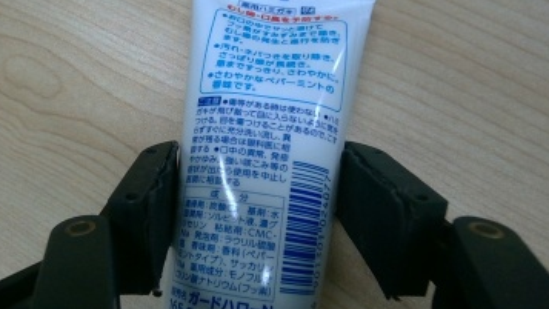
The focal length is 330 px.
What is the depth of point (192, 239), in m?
0.079
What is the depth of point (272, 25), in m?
0.105
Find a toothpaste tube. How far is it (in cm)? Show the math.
Pixel: (266, 137)
Endpoints: (180, 146), (339, 162)
Apparent span = √((339 − 180)² + (162 − 146)²) = 160 px
Real span ≈ 4.0 cm
Depth = focal length × real span / apparent span = 330 × 4.0 / 160 = 8.2 cm
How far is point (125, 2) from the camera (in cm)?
12.2
